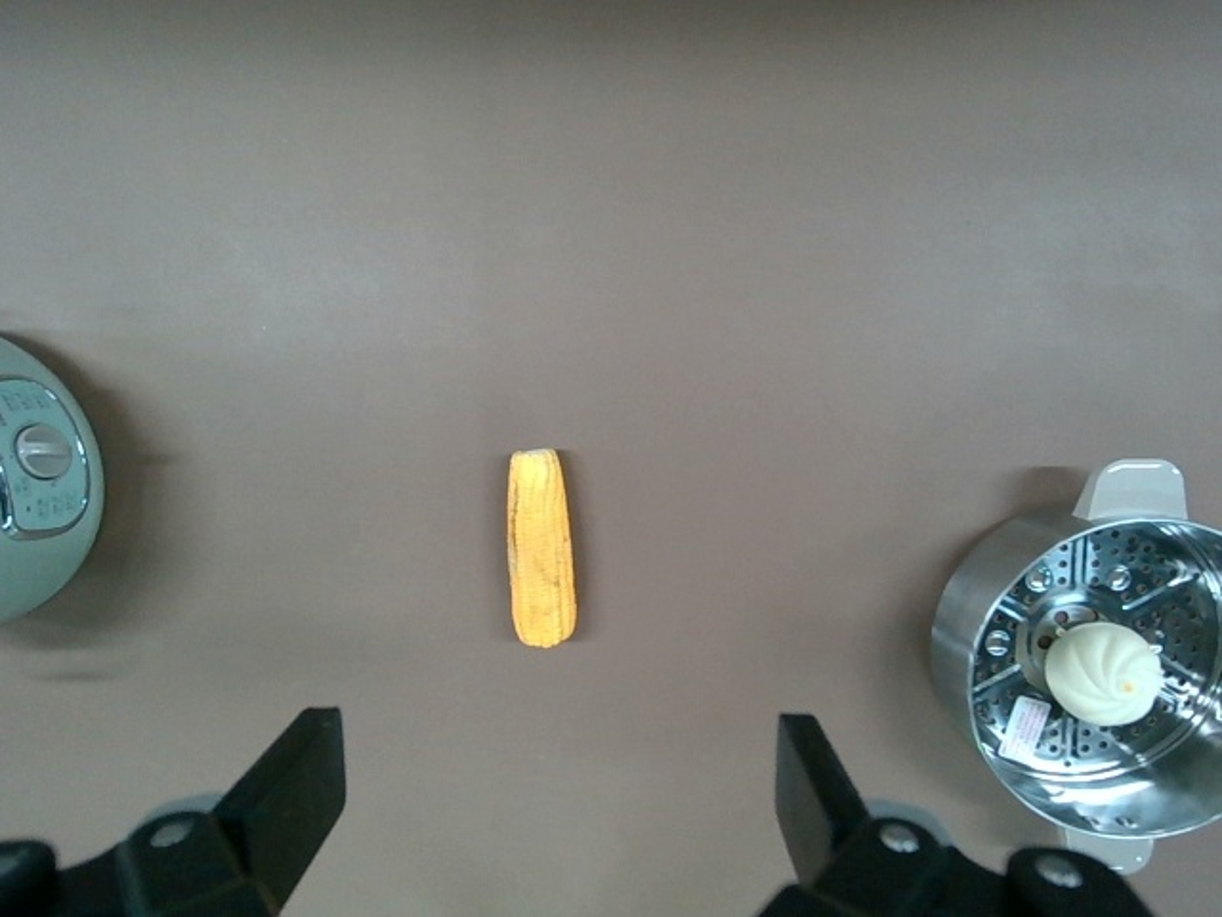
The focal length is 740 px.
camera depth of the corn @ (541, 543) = 56.4 cm
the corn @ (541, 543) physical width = 4.7 cm
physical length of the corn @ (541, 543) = 15.2 cm
